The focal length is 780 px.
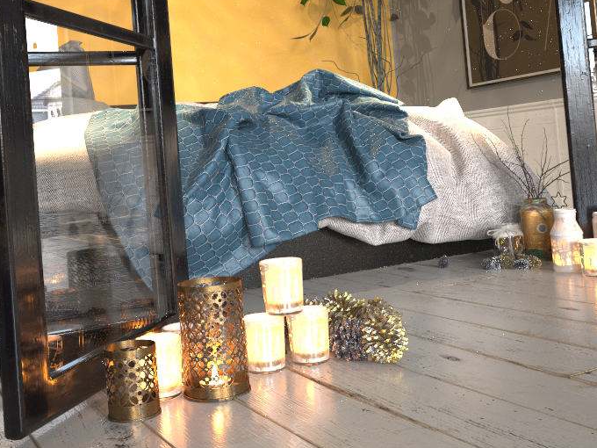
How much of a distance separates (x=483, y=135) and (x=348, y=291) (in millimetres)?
913

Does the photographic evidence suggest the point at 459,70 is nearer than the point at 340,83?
No

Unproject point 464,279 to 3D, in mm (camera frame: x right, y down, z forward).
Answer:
(479, 157, 2302)

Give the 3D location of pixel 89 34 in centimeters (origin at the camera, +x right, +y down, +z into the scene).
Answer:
(-38, -35, 138)

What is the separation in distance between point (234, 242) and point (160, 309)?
0.66 metres

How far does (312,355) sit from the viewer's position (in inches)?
57.9

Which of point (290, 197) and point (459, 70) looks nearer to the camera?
point (290, 197)

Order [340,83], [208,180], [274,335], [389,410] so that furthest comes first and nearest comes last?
[340,83] → [208,180] → [274,335] → [389,410]

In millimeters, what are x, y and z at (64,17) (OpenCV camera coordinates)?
(-403, -355, 1293)

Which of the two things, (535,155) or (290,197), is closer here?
(290,197)

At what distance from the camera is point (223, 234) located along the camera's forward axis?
2.21 metres

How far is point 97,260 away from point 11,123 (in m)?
0.34

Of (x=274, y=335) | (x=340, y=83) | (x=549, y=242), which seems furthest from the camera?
(x=340, y=83)

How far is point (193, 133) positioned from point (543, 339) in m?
1.20

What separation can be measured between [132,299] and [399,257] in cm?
133

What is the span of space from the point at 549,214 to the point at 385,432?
5.23 feet

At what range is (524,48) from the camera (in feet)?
14.0

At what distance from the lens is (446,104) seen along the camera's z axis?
288 cm

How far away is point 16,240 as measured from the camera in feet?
3.74

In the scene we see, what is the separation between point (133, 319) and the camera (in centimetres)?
151

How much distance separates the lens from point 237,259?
228cm

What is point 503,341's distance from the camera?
156cm

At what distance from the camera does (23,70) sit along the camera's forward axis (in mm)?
1165
